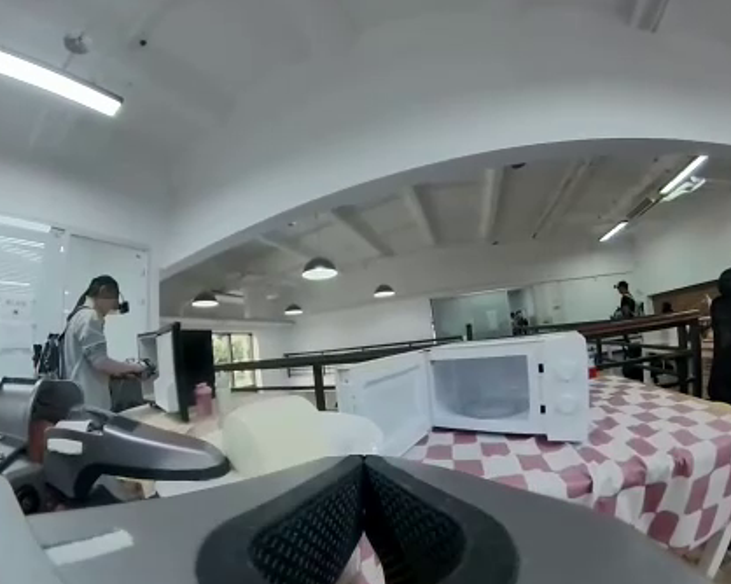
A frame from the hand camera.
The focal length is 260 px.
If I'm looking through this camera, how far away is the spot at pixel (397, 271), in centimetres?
583.7 centimetres
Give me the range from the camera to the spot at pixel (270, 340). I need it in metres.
5.838 metres
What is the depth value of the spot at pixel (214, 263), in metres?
5.086 metres
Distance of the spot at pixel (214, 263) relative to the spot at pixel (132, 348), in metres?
3.122 metres
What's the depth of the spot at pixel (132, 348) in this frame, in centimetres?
226.9 centimetres
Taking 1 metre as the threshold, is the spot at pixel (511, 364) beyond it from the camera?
no
